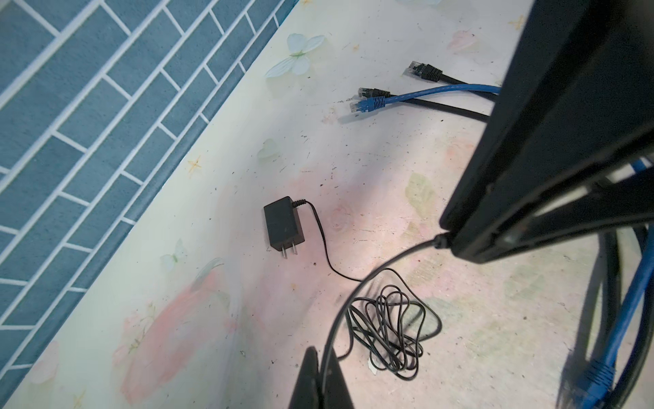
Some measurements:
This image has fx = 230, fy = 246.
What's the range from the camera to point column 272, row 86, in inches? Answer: 15.6 inches, roughly.
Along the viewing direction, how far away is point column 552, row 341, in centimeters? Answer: 17.8 centimeters or so.
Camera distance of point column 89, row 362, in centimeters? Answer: 30.7 centimeters.
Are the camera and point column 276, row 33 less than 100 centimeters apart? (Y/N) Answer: Y
